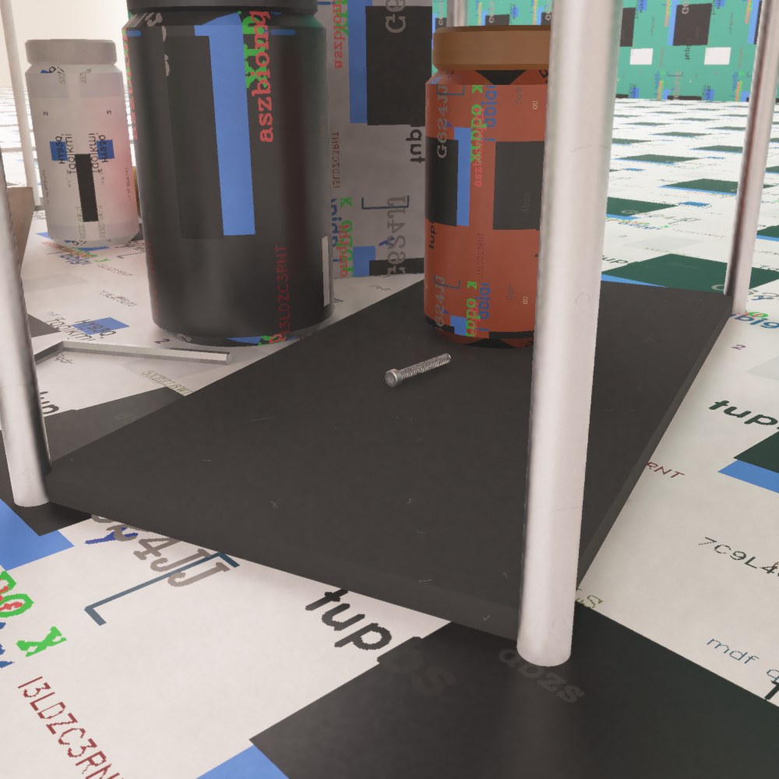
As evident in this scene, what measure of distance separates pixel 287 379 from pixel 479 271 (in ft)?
0.28

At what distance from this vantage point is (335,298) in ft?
1.51

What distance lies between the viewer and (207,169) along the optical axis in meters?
0.35

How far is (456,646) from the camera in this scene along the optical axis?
0.19m

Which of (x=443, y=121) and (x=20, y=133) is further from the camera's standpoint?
(x=20, y=133)

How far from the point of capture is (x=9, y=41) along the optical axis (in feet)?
2.37

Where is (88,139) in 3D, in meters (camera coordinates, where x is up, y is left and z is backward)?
(0.162, 0.195, -0.564)

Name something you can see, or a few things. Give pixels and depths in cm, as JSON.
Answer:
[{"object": "hex key", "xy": [131, 351], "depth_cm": 37.0}, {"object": "jar", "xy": [82, 141], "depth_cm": 56.3}]

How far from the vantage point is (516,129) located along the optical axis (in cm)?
31.8

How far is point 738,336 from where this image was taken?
1.295 ft

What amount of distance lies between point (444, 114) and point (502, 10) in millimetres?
3001

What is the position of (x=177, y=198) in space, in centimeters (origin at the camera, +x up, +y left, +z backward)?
(7.9, 8.8, -35.9)

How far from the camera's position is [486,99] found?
316 mm

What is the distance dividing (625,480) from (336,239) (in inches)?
11.49

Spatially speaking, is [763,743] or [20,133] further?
[20,133]

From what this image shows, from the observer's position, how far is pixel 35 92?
557 millimetres

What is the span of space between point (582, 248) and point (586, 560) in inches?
3.60

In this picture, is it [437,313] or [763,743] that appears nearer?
[763,743]
